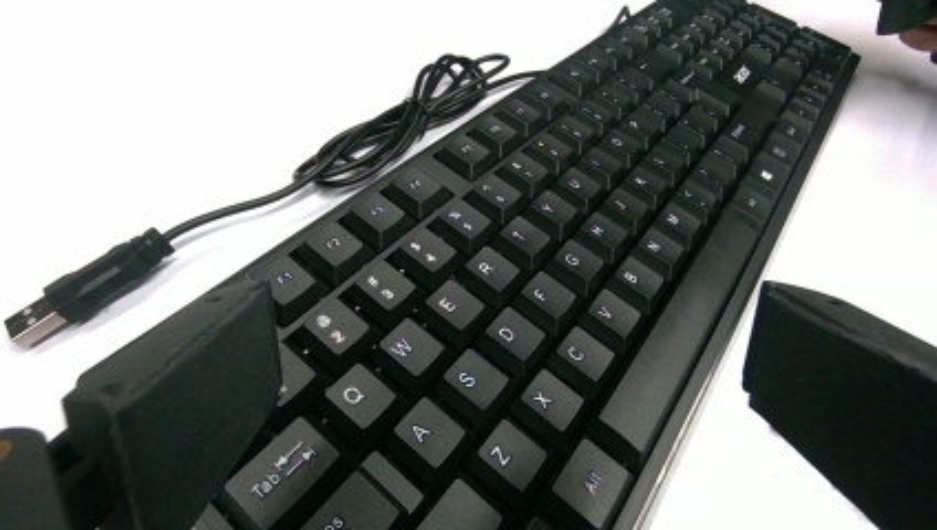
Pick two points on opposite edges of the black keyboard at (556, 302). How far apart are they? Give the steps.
Real size ≈ 12.9 cm
Endpoints: (346, 203), (708, 374)
Size in the image = sqrt((708 - 346)^2 + (374 - 203)^2) = 400 px
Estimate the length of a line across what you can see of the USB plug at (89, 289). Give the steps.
Real size ≈ 1.3 cm
Endpoints: (79, 270), (100, 308)
Size in the image = sqrt((100 - 79)^2 + (308 - 270)^2) = 43 px
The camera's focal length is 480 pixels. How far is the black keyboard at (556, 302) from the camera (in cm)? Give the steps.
Distance = focal length * real size / size in the image = 480 * 12.9 / 400 = 15.5 cm
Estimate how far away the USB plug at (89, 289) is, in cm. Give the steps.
Distance = focal length * real size / size in the image = 480 * 1.3 / 43 = 14.5 cm
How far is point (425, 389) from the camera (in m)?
0.130
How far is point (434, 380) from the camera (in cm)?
13.2
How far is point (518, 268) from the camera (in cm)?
16.1
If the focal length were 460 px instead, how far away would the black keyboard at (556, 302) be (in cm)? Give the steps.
Distance = focal length * real size / size in the image = 460 * 12.9 / 400 = 14.8 cm
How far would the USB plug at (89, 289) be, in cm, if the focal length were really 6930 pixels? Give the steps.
Distance = focal length * real size / size in the image = 6930 * 1.3 / 43 = 209.5 cm
